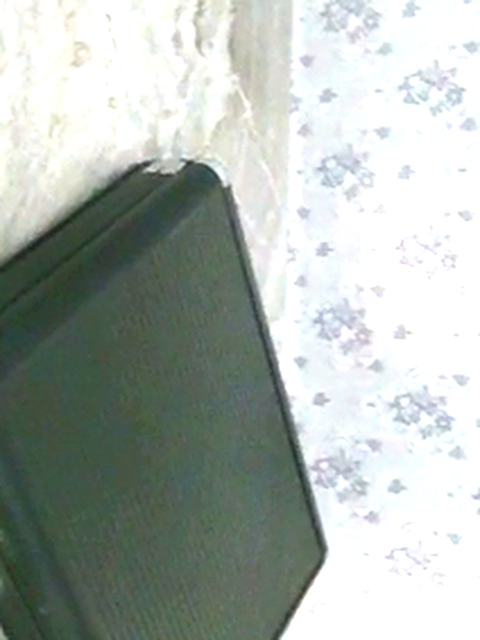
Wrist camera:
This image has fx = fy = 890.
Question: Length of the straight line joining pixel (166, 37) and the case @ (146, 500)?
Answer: 270 mm

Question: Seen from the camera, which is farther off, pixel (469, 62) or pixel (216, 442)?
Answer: pixel (469, 62)

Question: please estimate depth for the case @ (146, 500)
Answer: 433 mm

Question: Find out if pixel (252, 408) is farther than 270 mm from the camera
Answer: yes

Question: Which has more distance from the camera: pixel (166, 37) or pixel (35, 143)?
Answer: pixel (166, 37)

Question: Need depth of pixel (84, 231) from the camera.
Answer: 422 mm

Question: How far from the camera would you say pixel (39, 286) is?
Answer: 384 mm

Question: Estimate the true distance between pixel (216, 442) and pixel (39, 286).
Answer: 145 mm

